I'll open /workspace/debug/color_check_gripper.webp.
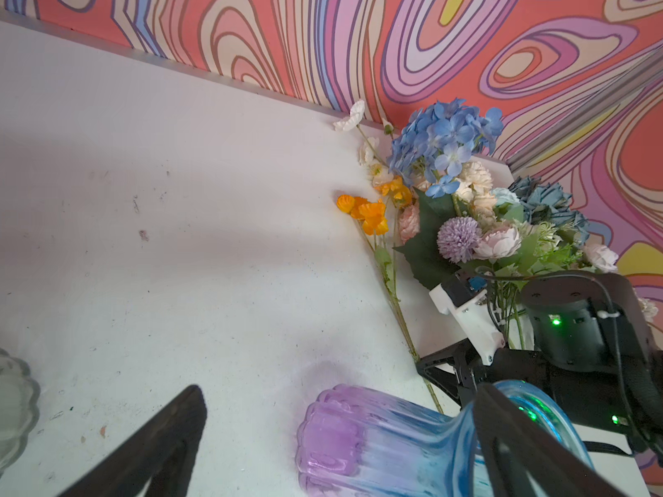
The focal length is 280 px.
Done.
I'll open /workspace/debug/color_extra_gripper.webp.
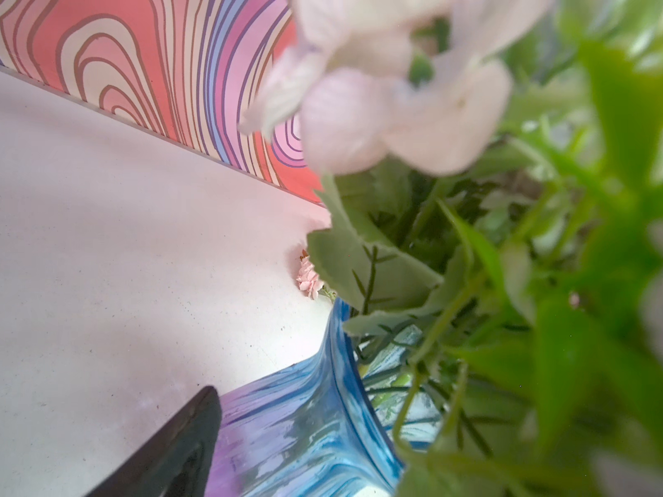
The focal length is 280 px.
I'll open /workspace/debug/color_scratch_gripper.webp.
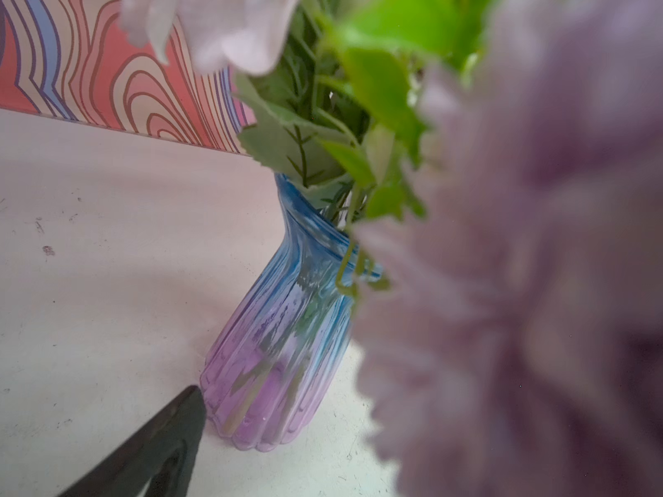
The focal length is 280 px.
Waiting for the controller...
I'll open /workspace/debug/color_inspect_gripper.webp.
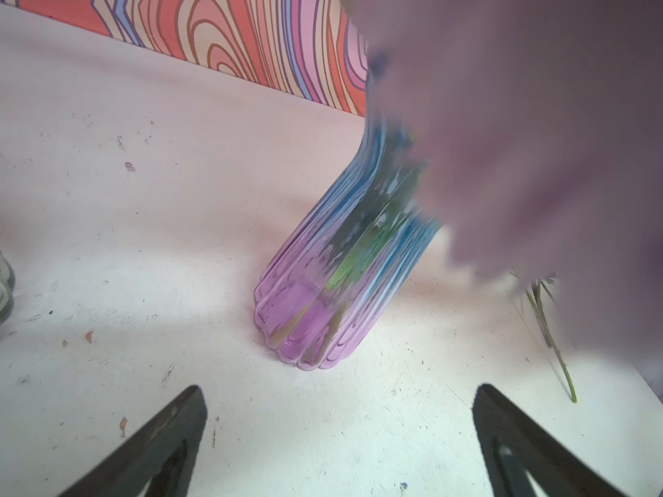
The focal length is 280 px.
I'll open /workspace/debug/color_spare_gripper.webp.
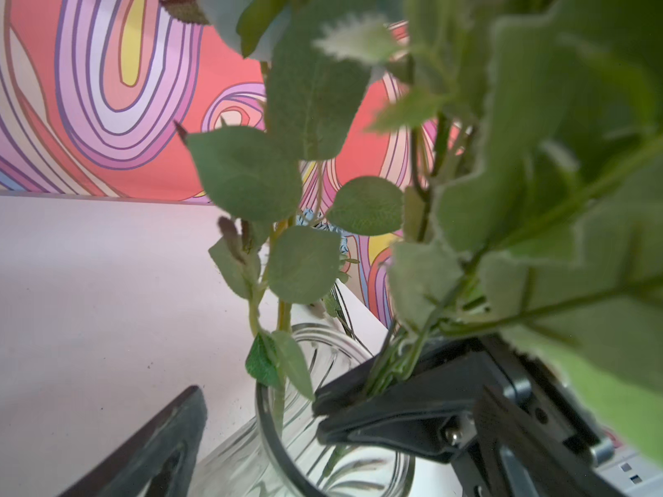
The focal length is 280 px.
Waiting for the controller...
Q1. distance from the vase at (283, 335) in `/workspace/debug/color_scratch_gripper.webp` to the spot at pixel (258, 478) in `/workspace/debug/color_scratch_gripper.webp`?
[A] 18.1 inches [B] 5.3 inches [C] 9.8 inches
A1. B

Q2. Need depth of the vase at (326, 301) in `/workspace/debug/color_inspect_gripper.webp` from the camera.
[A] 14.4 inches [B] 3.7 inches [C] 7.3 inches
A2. C

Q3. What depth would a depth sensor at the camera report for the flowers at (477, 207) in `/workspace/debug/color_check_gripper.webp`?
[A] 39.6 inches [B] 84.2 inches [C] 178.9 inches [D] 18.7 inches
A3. D

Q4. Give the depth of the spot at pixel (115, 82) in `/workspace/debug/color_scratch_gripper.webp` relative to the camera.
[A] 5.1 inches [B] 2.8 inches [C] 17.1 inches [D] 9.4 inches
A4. C

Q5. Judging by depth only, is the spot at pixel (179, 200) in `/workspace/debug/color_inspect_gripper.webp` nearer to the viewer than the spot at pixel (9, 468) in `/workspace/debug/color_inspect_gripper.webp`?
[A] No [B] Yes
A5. A

